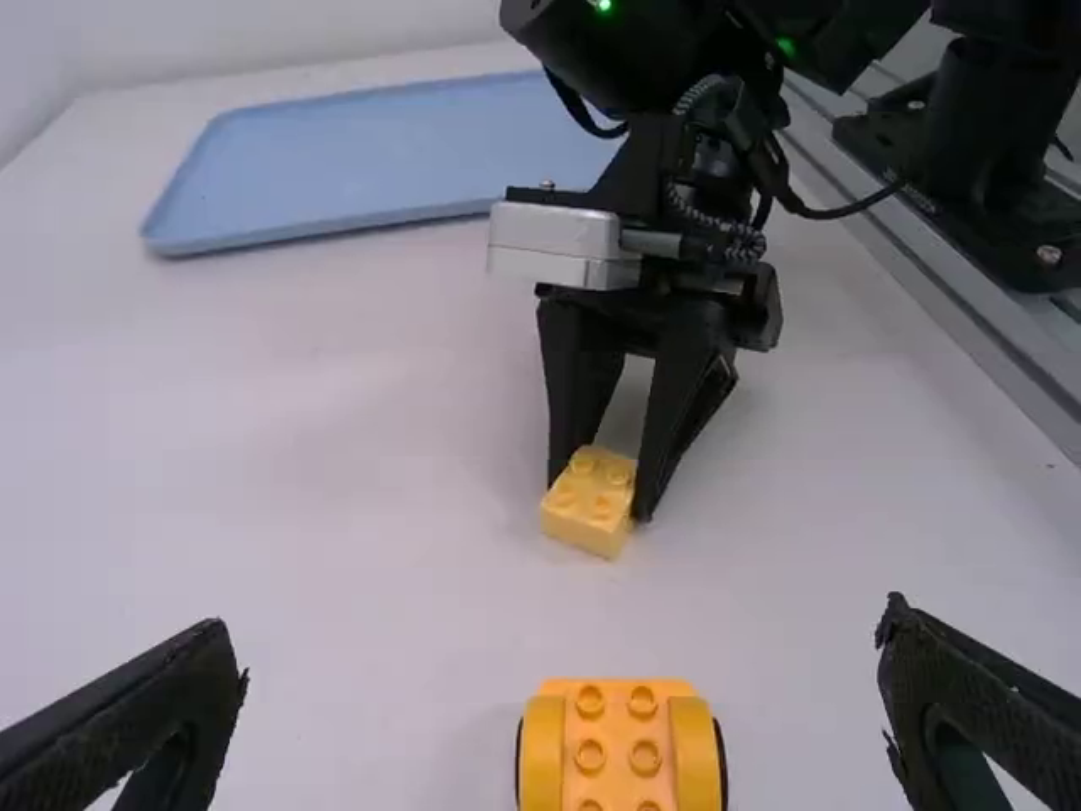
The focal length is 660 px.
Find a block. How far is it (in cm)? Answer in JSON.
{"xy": [592, 502], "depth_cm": 26.0}
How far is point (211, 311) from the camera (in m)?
0.410
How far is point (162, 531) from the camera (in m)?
0.288
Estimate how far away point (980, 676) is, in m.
0.073
